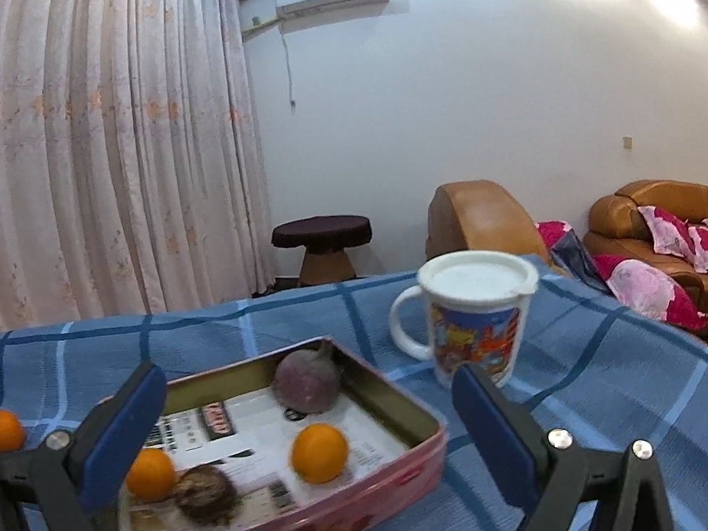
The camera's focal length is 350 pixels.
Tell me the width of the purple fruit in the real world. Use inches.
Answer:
2.1
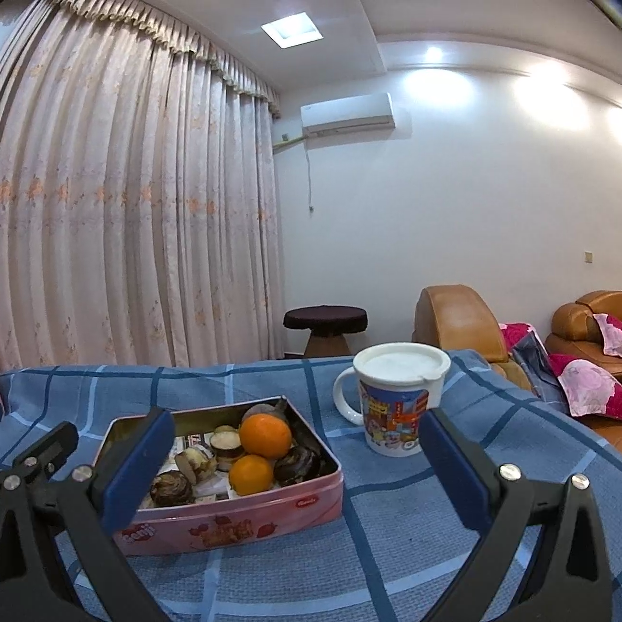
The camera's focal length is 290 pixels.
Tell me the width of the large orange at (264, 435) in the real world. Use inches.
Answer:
1.8
